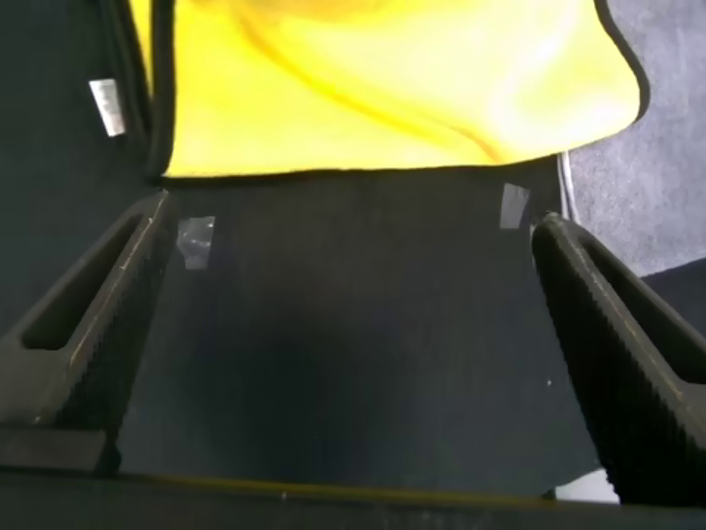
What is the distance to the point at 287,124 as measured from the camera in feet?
0.753

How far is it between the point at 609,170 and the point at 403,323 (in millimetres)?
196

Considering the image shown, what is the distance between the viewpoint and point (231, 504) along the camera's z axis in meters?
0.049

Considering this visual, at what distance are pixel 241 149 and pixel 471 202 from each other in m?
0.156

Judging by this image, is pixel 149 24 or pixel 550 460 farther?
pixel 550 460

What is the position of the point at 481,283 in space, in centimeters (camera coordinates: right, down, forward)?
(8.2, 1.2, 31.6)

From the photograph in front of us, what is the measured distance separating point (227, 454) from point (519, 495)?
8.49 inches

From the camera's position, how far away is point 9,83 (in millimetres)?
188

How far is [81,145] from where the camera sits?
20.3 cm

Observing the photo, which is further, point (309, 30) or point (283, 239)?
point (283, 239)

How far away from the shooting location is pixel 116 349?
0.085m

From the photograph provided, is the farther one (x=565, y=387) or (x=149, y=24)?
(x=565, y=387)

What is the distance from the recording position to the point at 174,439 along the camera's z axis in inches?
9.03

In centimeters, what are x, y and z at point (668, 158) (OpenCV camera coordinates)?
(23.9, -8.1, 38.6)

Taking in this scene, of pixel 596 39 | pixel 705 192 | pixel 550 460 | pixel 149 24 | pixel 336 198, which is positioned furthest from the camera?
pixel 705 192

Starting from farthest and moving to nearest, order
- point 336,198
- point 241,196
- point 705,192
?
point 705,192
point 336,198
point 241,196

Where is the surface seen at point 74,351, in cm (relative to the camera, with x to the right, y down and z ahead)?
(-4.5, 1.4, 7.2)

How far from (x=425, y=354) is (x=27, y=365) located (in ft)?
0.827

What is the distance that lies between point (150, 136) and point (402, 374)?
0.634 feet

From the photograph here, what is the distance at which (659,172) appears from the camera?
1.255 ft

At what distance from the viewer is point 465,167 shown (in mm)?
306

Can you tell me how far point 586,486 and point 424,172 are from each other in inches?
10.64

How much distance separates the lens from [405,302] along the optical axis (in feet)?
0.950
